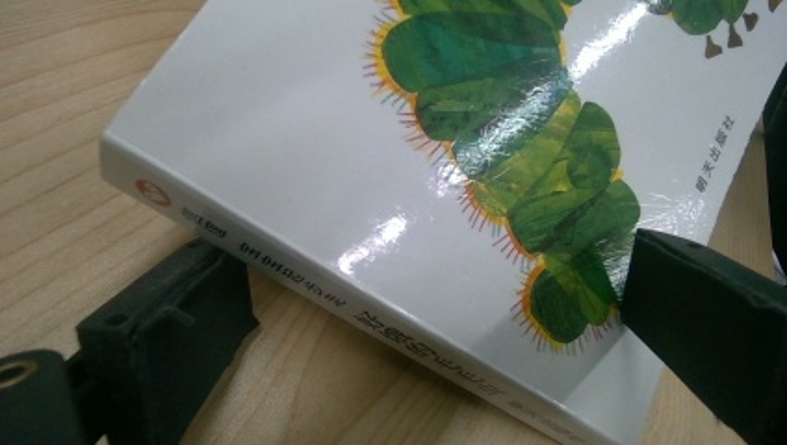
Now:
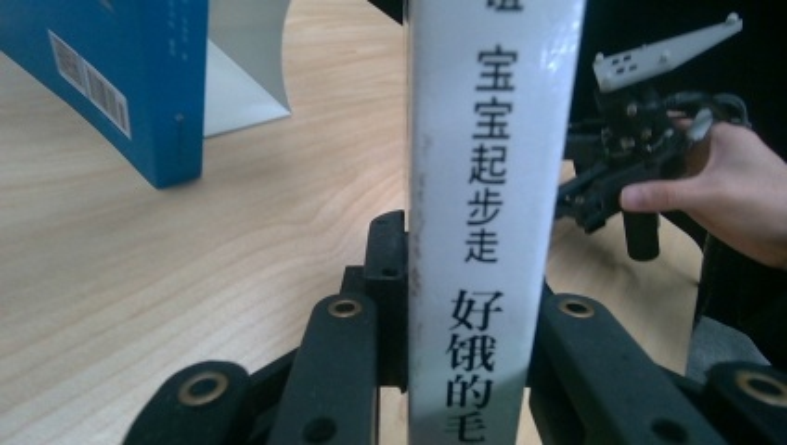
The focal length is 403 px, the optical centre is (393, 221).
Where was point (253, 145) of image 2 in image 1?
out of view
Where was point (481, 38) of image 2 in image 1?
moved
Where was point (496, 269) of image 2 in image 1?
moved
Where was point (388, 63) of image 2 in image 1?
out of view
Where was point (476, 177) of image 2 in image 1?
moved
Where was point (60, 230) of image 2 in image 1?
out of view
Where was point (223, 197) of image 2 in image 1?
out of view
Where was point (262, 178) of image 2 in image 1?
out of view
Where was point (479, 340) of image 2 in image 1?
moved
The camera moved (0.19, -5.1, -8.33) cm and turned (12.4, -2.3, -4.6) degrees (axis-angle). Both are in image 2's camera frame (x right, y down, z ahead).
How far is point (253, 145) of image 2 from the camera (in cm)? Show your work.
Match in image 1: out of view, so can't triangulate
Estimated depth ≈ 28.5 cm
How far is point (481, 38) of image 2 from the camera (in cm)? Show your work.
Match in image 1: it moved, so can't triangulate
Estimated depth ≈ 4.8 cm
